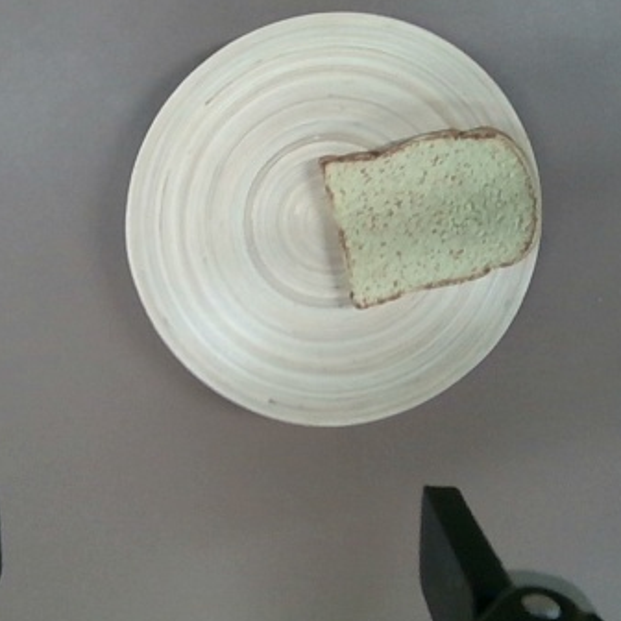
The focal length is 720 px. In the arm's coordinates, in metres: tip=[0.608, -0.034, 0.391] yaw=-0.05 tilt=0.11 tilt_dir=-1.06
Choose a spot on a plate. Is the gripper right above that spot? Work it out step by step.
Plate: pixel (239, 272)
Spot straight below the gripper: (212, 249)
Gap right in the image ≈ 0.021 m
Gap up in the image ≈ -0.019 m
Image right, in the arm's axes = (cos(yaw), sin(yaw)) = (cos(-0.05), sin(-0.05)) = (0.999, -0.050)
Image up, in the arm's axes = (-sin(yaw), cos(yaw)) = (0.050, 0.999)
Move = gap right · image right + gap up · image up = 0.021 · (0.999, -0.050) + (-0.019) · (0.050, 0.999) = (0.020, -0.020) m
New position = tip + move = (0.608, -0.034) + (0.020, -0.020) = (0.628, -0.054) m
Distance to move = √(0.020² + (-0.020)²) = 0.028 m
Lined up (within 0.02 m)? 0.028 ≥ 0.02, so no
